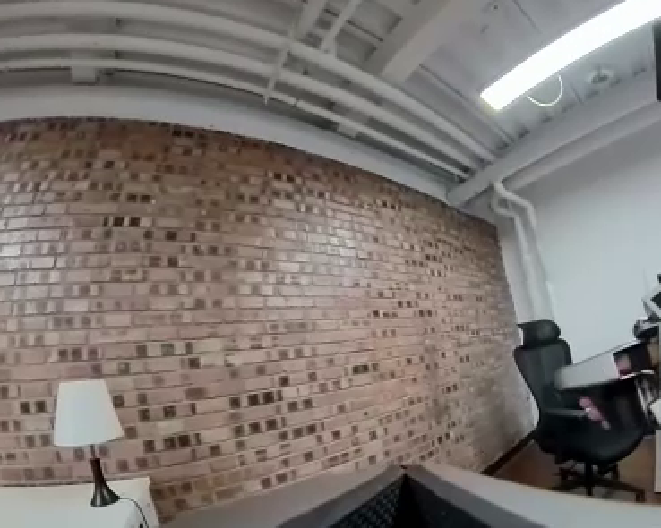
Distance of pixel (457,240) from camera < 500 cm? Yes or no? Yes
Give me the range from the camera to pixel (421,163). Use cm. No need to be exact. The depth is 218 cm.
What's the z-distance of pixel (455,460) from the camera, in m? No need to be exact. Roughly 1.30 m from the viewpoint.
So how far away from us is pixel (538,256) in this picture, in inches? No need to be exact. The depth is 76 in.
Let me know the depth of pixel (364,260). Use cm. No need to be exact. Around 157 cm.
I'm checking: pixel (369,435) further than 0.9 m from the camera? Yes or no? Yes
